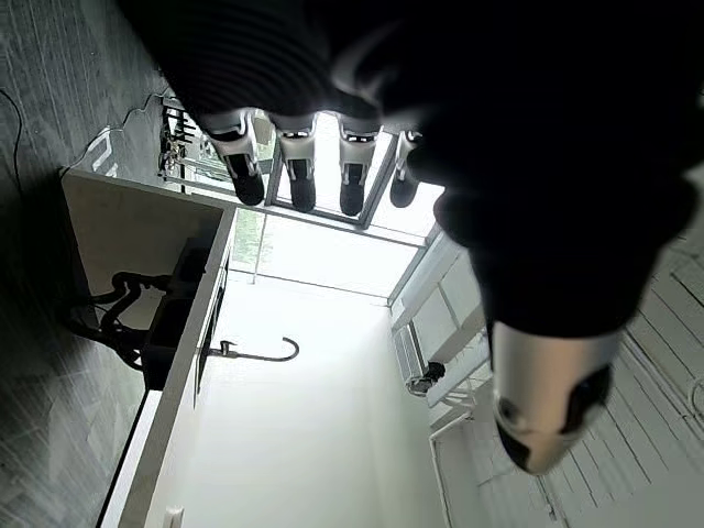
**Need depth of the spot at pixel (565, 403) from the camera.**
0.07 meters

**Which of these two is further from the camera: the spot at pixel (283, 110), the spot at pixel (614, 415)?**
The spot at pixel (614, 415)

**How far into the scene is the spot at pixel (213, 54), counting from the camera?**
0.07 meters

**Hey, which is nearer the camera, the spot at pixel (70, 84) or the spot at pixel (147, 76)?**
The spot at pixel (70, 84)

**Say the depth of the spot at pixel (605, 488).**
2.11 meters

